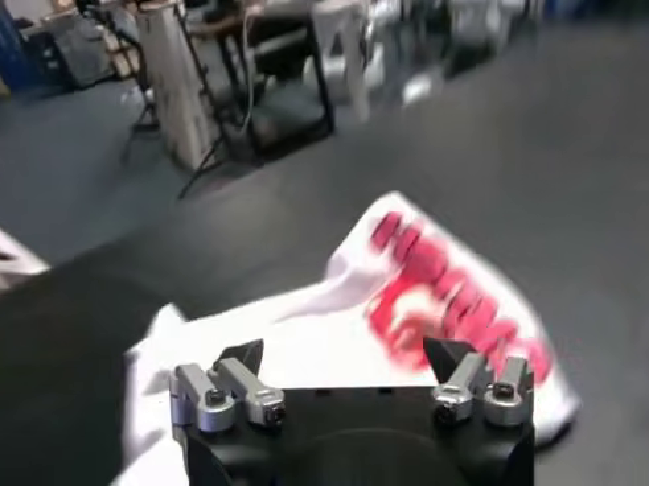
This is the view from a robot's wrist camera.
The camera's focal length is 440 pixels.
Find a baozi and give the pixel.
no baozi visible

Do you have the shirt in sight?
yes

